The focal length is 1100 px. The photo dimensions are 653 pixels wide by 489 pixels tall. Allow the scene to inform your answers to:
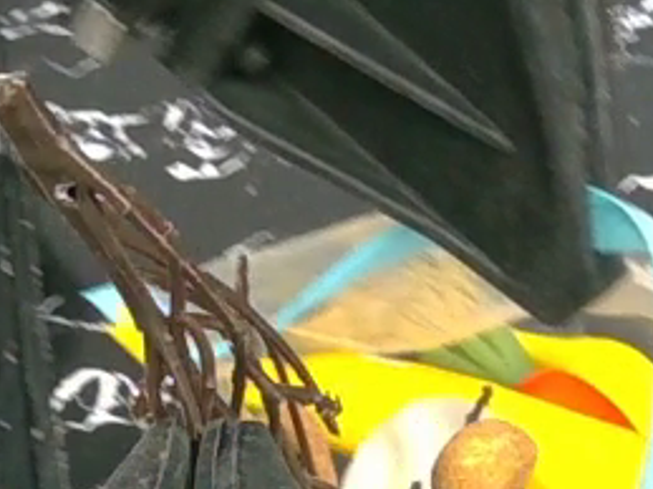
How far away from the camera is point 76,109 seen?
53.2 cm

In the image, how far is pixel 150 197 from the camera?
50.0cm

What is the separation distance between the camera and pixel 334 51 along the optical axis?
0.587ft

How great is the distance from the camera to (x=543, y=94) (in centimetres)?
17.6

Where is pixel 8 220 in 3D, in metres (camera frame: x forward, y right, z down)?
(0.504, -0.149, -0.011)

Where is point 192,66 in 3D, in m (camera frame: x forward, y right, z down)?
(0.183, -0.023, -0.029)

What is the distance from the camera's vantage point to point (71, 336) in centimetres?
47.0

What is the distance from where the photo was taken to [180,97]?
0.530 m

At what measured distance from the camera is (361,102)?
0.190m

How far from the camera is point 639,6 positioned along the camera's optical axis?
0.526 m

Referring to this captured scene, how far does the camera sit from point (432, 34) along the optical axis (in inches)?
7.02

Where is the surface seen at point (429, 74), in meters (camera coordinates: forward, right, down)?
(0.181, 0.016, -0.027)
